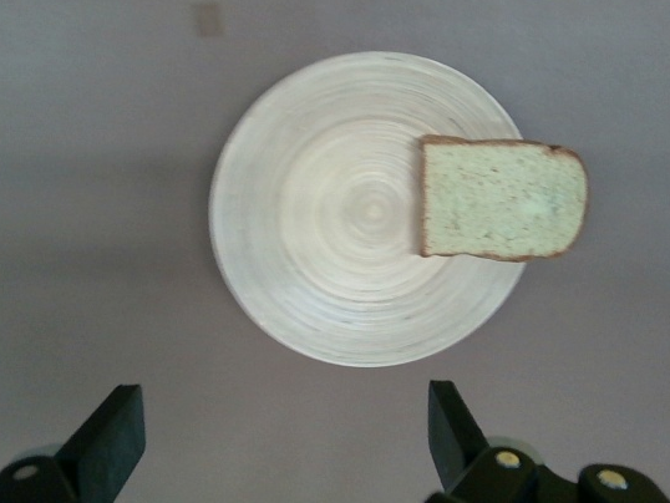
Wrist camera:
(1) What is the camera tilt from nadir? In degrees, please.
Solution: 18
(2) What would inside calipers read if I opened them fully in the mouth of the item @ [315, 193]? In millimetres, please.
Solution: 280
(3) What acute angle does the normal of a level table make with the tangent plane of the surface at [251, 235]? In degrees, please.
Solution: 69
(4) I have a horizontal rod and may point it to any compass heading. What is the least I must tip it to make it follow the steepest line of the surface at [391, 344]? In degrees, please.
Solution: 24
